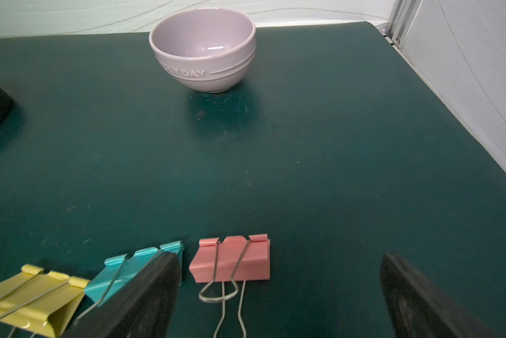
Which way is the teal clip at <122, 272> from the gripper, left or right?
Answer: Left.
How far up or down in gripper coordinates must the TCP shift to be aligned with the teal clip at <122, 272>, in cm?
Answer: Down 5.0 cm.
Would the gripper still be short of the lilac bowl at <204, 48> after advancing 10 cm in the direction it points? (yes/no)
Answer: Yes.
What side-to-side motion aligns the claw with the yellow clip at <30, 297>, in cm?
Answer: Left 15.7 cm.
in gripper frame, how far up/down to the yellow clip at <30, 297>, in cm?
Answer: Down 5.3 cm.
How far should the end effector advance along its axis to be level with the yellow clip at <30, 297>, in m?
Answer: About 0.017 m.
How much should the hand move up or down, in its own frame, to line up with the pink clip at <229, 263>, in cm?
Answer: Down 4.6 cm.
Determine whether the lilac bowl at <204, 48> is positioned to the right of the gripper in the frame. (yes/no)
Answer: No.
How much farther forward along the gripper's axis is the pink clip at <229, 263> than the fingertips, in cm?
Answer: About 3.4 cm.
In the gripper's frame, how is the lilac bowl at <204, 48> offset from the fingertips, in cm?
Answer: Left 10.1 cm, up 6.9 cm, forward 26.0 cm.
